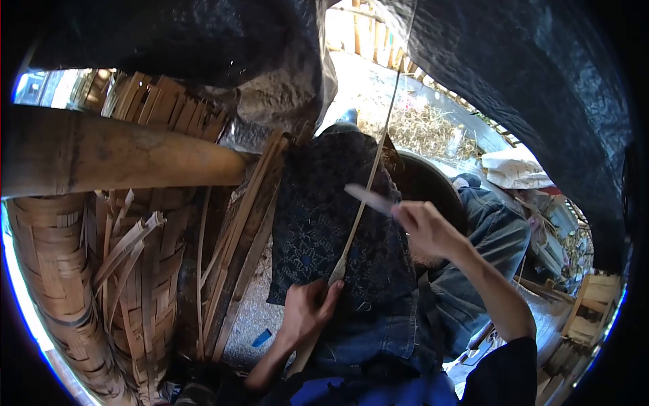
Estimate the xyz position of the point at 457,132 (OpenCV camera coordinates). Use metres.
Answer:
(0.735, -0.330, 0.900)

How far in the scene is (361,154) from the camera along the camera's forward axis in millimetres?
385

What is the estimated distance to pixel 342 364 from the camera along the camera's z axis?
24.7cm

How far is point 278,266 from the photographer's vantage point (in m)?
0.354

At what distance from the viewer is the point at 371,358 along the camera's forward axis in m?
0.235

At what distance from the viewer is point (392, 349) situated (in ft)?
0.751

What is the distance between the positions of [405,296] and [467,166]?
36.62 inches

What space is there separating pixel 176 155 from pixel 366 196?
0.299 metres

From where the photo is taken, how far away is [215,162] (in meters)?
0.316

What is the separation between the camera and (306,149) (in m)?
0.387

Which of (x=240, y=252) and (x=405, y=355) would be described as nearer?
(x=405, y=355)

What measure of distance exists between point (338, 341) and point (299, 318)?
8.3 centimetres

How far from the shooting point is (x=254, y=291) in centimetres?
48.5

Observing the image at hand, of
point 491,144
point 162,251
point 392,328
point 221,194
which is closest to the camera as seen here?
point 392,328

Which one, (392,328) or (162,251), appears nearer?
(392,328)

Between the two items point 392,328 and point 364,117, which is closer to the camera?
point 392,328

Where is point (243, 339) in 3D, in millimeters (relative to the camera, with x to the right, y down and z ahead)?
(-236, 444, 490)

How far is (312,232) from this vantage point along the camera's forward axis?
0.332 meters

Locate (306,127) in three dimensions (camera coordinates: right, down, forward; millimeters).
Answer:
(-30, -144, 431)

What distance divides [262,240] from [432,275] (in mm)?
401

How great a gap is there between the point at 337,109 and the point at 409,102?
14.86 inches

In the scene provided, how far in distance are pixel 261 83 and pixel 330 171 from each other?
0.388m

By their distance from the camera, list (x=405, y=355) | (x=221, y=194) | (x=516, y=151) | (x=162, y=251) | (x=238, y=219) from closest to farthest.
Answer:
(x=405, y=355) → (x=162, y=251) → (x=238, y=219) → (x=221, y=194) → (x=516, y=151)
